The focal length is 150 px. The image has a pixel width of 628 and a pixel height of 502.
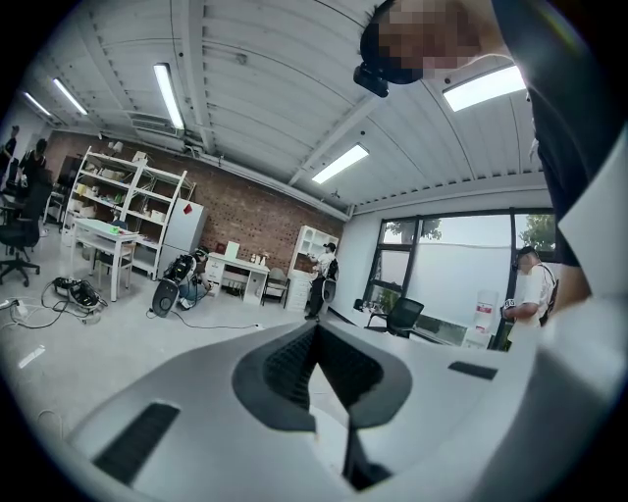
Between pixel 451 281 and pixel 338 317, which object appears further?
pixel 338 317

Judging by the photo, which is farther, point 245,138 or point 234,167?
point 234,167

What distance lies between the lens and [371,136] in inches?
60.81

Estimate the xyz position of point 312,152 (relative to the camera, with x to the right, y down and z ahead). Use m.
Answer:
(-0.038, -1.521, 2.079)

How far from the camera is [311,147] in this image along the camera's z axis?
2.06 m

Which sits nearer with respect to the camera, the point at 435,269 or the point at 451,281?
the point at 451,281

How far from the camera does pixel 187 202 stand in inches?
77.51

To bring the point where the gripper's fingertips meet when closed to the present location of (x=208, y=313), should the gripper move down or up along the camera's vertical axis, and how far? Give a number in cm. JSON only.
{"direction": "down", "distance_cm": 83.0}

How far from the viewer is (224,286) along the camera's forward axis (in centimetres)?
279.1

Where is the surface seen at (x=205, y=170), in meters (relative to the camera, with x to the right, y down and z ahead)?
(-2.309, -1.678, 2.490)

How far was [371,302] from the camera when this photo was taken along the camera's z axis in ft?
9.86

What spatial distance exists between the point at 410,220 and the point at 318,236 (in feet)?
6.75

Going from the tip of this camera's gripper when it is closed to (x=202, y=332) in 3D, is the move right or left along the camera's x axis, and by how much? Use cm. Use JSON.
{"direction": "left", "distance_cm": 123.1}

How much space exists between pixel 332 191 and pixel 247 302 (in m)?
3.02

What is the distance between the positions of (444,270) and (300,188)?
3.51 m

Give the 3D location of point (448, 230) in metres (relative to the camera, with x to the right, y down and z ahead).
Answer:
(2.275, -0.313, 2.004)

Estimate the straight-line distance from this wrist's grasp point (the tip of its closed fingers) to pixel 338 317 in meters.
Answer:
3.63

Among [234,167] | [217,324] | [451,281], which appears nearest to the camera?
[217,324]

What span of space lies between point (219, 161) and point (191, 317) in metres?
2.71

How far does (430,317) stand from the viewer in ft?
6.39

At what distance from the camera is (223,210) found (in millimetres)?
2738

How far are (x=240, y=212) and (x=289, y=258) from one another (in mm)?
1507

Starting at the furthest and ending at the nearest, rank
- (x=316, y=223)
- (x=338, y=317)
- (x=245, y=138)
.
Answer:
(x=316, y=223) → (x=338, y=317) → (x=245, y=138)

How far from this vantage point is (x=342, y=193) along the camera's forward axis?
3326 millimetres

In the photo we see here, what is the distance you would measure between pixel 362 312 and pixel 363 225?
204.1 cm

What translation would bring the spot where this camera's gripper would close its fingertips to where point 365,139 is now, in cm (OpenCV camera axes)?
(65.2, -149.0, 151.2)

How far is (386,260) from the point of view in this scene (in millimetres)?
2973
